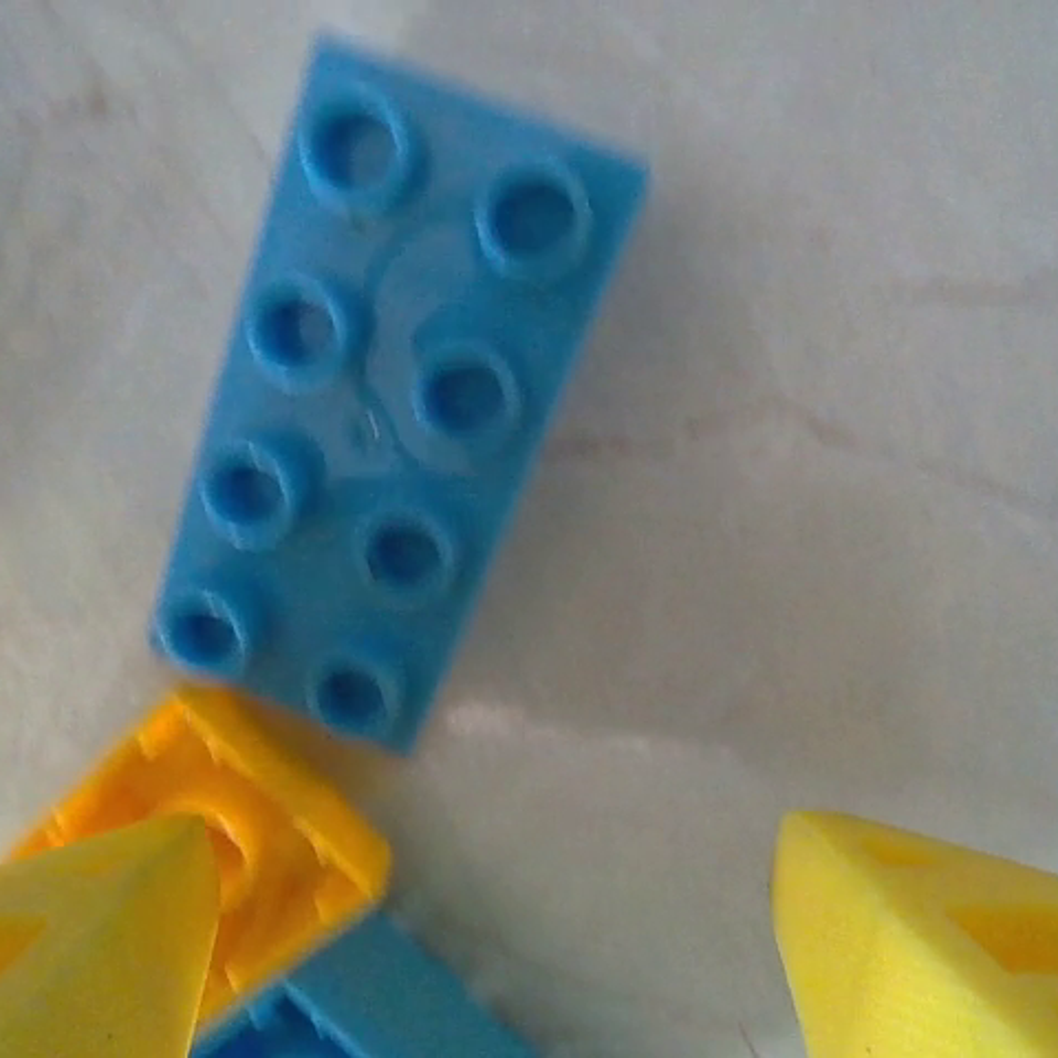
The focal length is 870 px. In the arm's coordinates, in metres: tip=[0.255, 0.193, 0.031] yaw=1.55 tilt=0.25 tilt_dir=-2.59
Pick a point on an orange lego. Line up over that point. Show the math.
Orange lego: at (256, 847)
Spot straight below the gripper: (511, 764)
Error right in the image ≈ -0.027 m
Error up in the image ≈ -0.001 m
Image right, in the arm's axes = (cos(yaw), sin(yaw)) = (cos(1.55), sin(1.55)) = (0.021, 1.000)
Image up, in the arm's axes = (-sin(yaw), cos(yaw)) = (-1.000, 0.021)
Move = error right * image right + error up * image up = -0.027 * (0.021, 1.000) + (-0.001) * (-1.000, 0.021) = (0.000, -0.027) m
Target = tip + move = (0.255, 0.193) + (0.000, -0.027) = (0.255, 0.166) m
Distance to move = sqrt(0.000^2 + (-0.027)^2) = 0.027 m
Lined up before the move (within 0.02 m)? 0.027 >= 0.02, so no
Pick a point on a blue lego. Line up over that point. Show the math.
Blue lego: at (389, 386)
Spot straight below the gripper: (511, 764)
Error right in the image ≈ -0.008 m
Error up in the image ≈ 0.050 m
Image right, in the arm's axes = (cos(yaw), sin(yaw)) = (cos(1.55), sin(1.55)) = (0.021, 1.000)
Image up, in the arm's axes = (-sin(yaw), cos(yaw)) = (-1.000, 0.021)
Move = error right * image right + error up * image up = -0.008 * (0.021, 1.000) + 0.050 * (-1.000, 0.021) = (-0.050, -0.007) m
Target = tip + move = (0.255, 0.193) + (-0.050, -0.007) = (0.205, 0.186) m
Distance to move = sqrt((-0.050)^2 + (-0.007)^2) = 0.050 m
Lined up before the move (within 0.02 m)? 0.050 >= 0.02, so no
